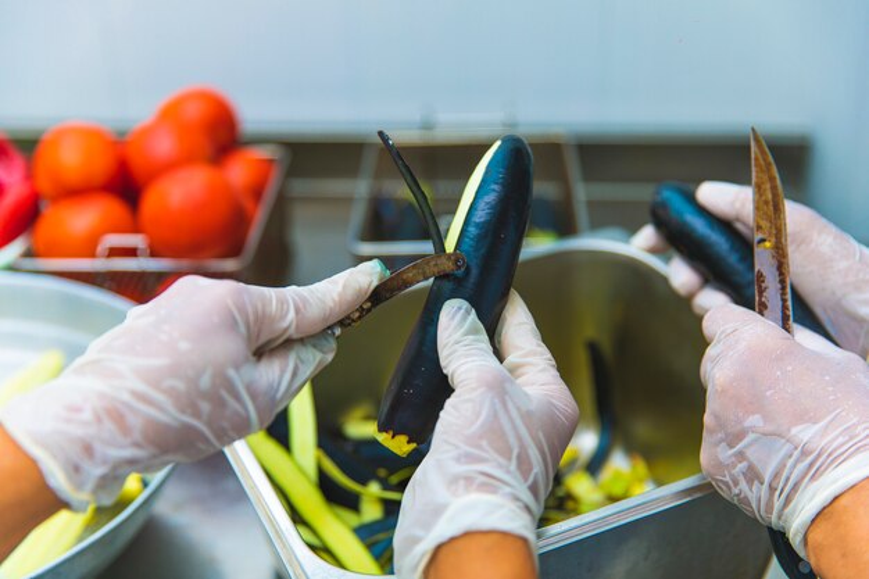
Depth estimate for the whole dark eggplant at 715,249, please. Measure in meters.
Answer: 0.781 meters.
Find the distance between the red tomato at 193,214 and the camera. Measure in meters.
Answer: 0.931 meters.
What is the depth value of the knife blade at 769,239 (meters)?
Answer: 0.679 meters.
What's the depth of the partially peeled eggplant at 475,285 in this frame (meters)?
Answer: 0.676 meters.
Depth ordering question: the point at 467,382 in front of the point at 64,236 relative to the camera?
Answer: Yes.
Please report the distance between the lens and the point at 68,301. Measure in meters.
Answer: 0.870 meters.
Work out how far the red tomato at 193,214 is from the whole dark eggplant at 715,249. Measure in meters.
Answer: 0.400 meters.
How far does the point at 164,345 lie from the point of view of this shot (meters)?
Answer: 0.632 meters.
